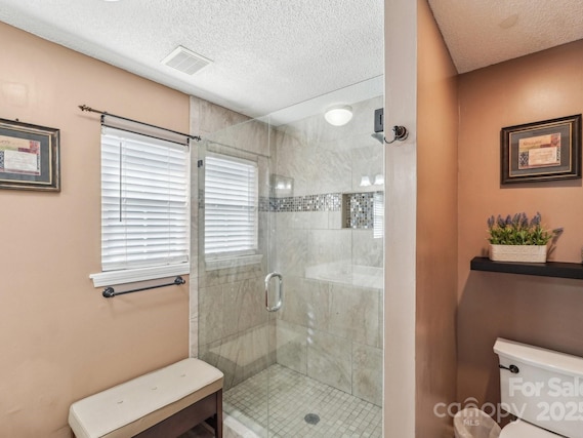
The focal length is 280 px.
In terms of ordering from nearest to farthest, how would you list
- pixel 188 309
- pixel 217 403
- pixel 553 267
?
pixel 553 267
pixel 217 403
pixel 188 309

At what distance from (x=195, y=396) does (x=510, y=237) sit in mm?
2105

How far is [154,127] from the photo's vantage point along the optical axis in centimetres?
202

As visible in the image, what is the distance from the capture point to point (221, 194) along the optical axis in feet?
7.80

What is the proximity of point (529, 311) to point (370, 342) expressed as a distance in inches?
37.5

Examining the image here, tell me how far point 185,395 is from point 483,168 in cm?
235

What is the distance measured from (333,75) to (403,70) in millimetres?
905

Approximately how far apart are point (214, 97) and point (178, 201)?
0.91 m

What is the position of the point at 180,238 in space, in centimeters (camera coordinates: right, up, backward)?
(-88, -15, -223)

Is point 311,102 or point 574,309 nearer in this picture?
point 574,309

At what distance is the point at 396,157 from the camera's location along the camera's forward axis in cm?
120

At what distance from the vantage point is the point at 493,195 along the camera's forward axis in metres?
1.80

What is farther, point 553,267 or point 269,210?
point 269,210

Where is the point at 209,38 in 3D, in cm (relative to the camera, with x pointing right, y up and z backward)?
(-46, 100, -156)

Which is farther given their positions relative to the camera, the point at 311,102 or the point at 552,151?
the point at 311,102

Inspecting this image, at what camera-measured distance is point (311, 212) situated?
7.31 ft

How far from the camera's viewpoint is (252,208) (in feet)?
7.75

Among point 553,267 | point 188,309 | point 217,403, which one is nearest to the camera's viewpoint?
point 553,267

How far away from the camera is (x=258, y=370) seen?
2375 millimetres

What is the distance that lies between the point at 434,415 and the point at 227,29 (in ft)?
7.37

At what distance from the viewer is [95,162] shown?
1.77 meters

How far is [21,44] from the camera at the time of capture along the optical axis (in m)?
1.48

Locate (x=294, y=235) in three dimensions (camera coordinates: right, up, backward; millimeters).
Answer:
(21, -132, -2286)
